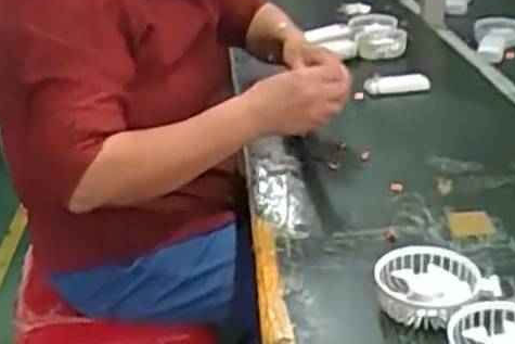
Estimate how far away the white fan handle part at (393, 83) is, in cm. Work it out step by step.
Edge pixels: (363, 88), (430, 81)
Actual span ≈ 10.1 cm
Apparent span = √((430 - 363)² + (88 - 81)²) = 67 px
Focal length ≈ 740 px
Depth = focal length · actual span / apparent span = 740 · 10.1 / 67 = 111.6 cm
